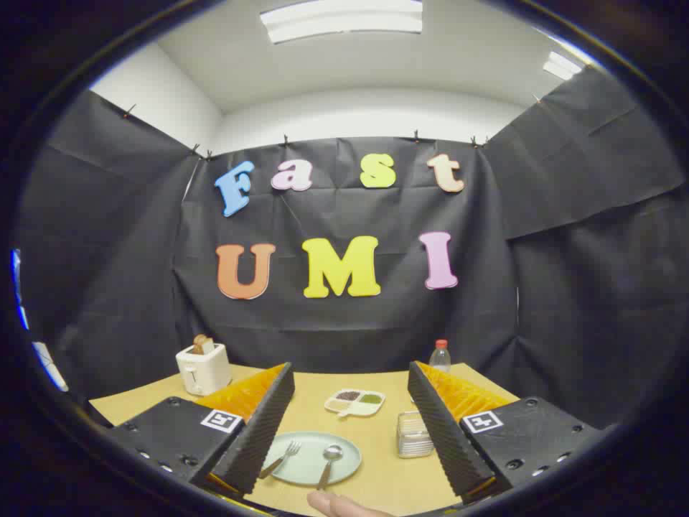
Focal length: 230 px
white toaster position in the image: (203,368)
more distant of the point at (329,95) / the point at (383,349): The point at (329,95).
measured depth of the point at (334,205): 109 centimeters.
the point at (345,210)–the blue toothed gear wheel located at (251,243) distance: Not in view.
